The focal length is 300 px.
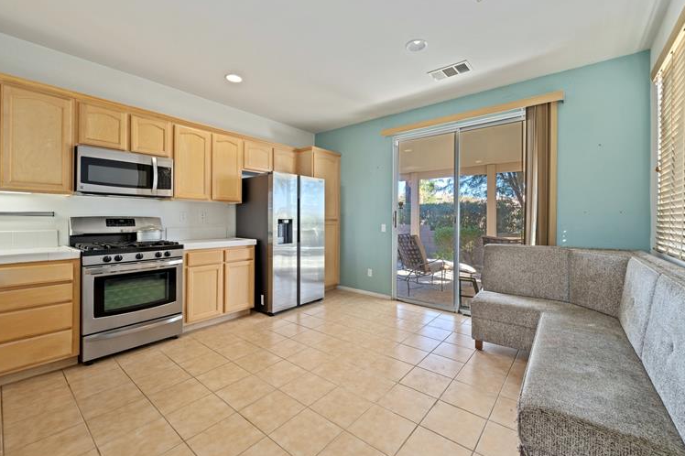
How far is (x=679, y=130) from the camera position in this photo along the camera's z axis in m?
1.92

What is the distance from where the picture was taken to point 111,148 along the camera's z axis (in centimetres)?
274

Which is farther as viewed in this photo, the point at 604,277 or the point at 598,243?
the point at 598,243

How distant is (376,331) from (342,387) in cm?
109

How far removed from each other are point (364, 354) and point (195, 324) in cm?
189

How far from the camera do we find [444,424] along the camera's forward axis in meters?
1.78

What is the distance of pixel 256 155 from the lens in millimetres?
3957

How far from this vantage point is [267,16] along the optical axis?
2.21 metres

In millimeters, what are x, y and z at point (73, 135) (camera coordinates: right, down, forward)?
(-2308, -799, 2533)

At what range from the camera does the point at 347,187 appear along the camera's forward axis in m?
4.90

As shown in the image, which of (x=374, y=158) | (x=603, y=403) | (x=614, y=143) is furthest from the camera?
(x=374, y=158)

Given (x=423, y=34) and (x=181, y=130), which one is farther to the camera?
(x=181, y=130)

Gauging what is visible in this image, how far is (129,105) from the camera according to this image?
2981 millimetres

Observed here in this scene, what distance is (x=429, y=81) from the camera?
10.7 ft

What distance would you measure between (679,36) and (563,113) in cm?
118

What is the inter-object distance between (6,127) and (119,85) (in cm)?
111

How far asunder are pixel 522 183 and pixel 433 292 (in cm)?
183

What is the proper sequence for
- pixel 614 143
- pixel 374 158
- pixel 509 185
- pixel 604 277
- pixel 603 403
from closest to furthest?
pixel 603 403, pixel 604 277, pixel 614 143, pixel 509 185, pixel 374 158

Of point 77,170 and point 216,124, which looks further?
point 216,124

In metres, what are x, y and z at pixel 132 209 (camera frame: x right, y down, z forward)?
(-2.22, -0.20, 3.13)

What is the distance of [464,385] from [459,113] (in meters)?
3.03

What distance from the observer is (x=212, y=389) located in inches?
82.8

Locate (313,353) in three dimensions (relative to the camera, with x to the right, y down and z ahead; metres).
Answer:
(-0.26, 1.12, 2.66)
